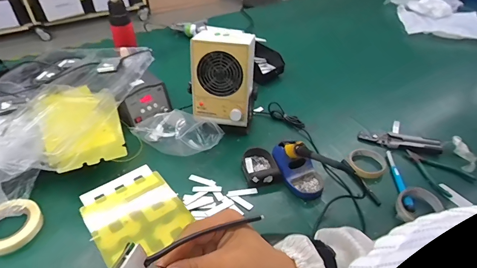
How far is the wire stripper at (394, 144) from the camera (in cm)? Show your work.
Edge pixels: (357, 135), (443, 149)
Actual size ≈ 22.3 cm
Size in the image = √((443 − 357)² + (149 − 135)²) = 87 px
Focal length ≈ 330 px
Depth = focal length × actual size ÷ size in the image = 330 × 22.3 ÷ 87 = 84.6 cm
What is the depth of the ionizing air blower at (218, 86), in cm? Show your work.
Edge pixels: (223, 27), (225, 131)
Actual size ≈ 26.4 cm
Size in the image = √((225 − 223)² + (131 − 27)²) = 104 px
Depth = focal length × actual size ÷ size in the image = 330 × 26.4 ÷ 104 = 83.8 cm
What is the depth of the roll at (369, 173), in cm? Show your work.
Edge pixels: (348, 163), (387, 163)
Actual size ≈ 9.2 cm
Size in the image = 387 − 348 = 39 px
Depth = focal length × actual size ÷ size in the image = 330 × 9.2 ÷ 39 = 77.8 cm
